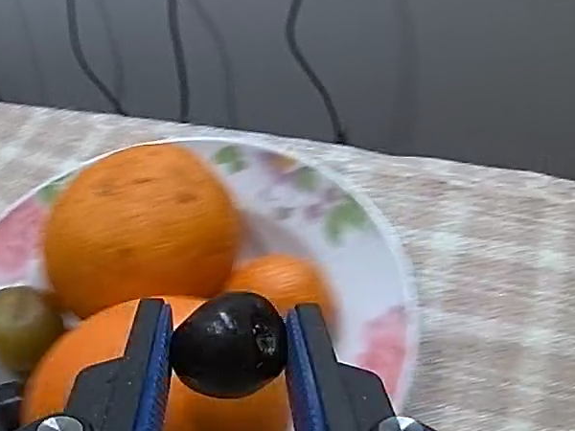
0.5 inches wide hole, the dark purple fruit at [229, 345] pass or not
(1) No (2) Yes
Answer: 1
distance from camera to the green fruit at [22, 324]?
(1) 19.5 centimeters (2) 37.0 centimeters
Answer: 1
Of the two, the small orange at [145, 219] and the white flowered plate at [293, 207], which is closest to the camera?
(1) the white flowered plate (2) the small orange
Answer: 2
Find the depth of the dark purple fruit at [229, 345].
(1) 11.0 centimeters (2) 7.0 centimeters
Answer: 1
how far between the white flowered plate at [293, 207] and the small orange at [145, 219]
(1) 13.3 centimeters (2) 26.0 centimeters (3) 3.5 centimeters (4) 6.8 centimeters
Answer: 4
